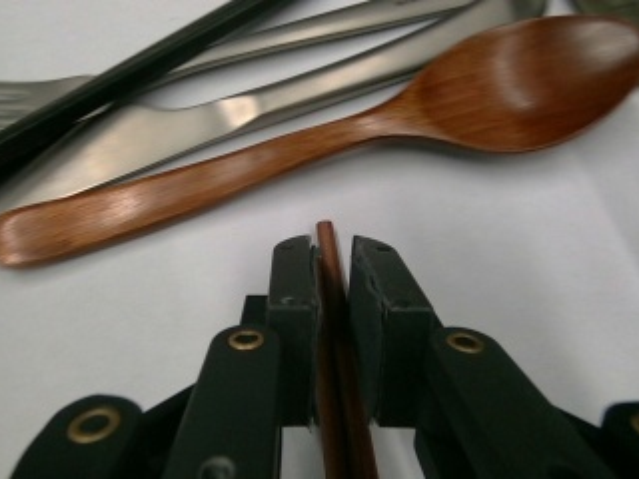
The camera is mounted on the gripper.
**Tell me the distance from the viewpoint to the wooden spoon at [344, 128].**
0.117 m

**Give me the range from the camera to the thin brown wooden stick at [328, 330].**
0.088 m

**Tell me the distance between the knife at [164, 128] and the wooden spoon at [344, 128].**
0.051 m

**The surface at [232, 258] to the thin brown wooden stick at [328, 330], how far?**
0.038 m

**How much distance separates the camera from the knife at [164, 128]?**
0.121 m

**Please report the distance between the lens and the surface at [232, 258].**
0.113 m

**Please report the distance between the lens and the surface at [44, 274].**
0.107 m

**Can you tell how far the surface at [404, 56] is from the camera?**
0.134 m

